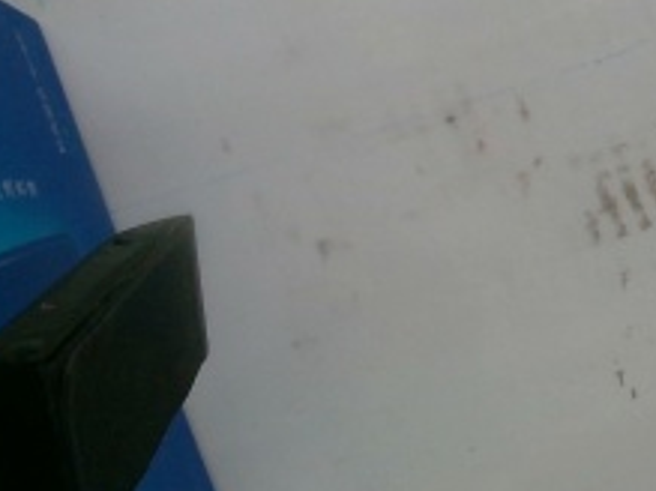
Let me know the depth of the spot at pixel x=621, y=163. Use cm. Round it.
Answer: 27 centimeters
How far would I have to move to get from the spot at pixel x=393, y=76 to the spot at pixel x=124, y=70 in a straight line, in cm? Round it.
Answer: 11 centimeters
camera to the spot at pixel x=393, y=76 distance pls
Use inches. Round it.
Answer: 11 inches
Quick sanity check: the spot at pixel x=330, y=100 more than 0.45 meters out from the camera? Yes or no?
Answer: no
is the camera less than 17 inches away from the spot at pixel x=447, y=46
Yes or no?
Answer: yes
